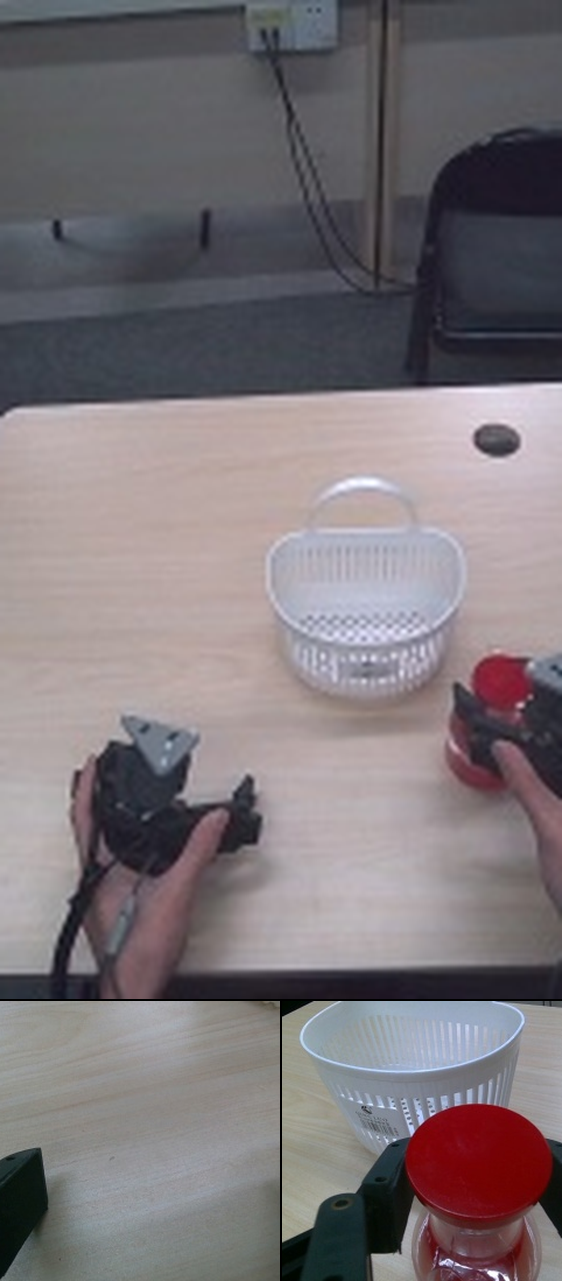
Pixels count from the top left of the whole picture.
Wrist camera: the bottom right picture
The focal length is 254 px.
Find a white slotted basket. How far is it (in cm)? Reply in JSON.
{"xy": [439, 1097], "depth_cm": 14.9}
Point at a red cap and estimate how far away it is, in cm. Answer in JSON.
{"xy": [477, 1160], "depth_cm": 7.3}
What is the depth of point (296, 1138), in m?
0.253
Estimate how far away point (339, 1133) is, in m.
0.253
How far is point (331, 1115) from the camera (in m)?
0.272
